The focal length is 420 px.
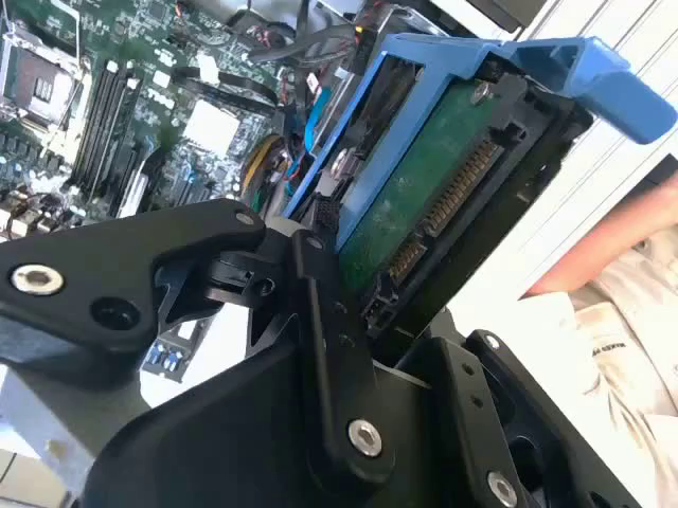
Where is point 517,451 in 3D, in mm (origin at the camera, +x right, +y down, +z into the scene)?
(43, 48, 100)

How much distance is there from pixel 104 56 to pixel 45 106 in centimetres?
8.5

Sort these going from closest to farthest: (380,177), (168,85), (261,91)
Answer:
(380,177) < (261,91) < (168,85)

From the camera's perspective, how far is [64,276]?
67 millimetres

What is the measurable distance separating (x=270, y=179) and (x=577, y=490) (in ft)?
1.185

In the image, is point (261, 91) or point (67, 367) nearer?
point (67, 367)

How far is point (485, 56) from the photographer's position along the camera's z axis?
101 millimetres

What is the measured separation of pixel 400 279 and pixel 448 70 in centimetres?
5.9

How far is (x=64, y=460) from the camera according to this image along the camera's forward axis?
0.060m

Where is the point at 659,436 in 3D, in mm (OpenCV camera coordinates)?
(468, 267, 605)

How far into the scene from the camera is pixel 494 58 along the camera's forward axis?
9.9 centimetres

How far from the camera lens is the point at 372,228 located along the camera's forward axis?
0.124 m

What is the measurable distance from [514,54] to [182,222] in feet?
0.278

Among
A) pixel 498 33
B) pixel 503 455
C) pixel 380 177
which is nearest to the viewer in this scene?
pixel 503 455

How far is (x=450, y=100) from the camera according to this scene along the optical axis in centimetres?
11.2

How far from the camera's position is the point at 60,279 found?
0.067 meters

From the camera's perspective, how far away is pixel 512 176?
0.305ft

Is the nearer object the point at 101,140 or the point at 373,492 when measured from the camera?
the point at 373,492

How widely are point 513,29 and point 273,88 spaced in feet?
0.760

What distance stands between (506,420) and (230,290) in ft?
0.253

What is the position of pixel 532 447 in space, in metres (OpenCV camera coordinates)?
(0.045, 0.045, 0.097)

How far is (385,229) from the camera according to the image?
0.384ft

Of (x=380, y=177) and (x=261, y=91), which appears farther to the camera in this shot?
(x=261, y=91)
